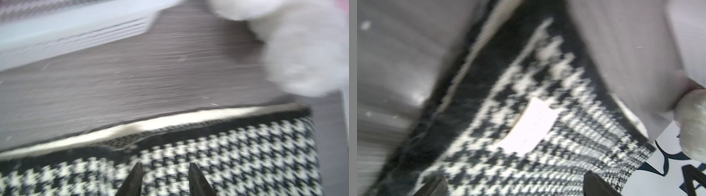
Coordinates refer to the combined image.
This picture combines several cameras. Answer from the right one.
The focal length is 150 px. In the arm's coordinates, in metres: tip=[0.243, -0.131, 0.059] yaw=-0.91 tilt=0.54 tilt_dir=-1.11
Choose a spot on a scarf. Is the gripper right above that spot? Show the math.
Scarf: at (561, 161)
Going straight down, the gripper lands at: (484, 135)
Gap right in the picture ≈ 0.107 m
Gap up in the picture ≈ -0.100 m
Picture right, in the arm's axes = (cos(yaw), sin(yaw)) = (cos(-0.91), sin(-0.91)) = (0.614, -0.790)
Picture up, in the arm's axes = (-sin(yaw), cos(yaw)) = (0.790, 0.614)
Move = gap right * picture right + gap up * picture up = 0.107 * (0.614, -0.790) + (-0.100) * (0.790, 0.614) = (-0.013, -0.146) m
Target = tip + move = (0.243, -0.131) + (-0.013, -0.146) = (0.230, -0.277) m
Length of the move = sqrt((-0.013)^2 + (-0.146)^2) = 0.147 m
Lined up (within 0.02 m)? 0.147 >= 0.02, so no
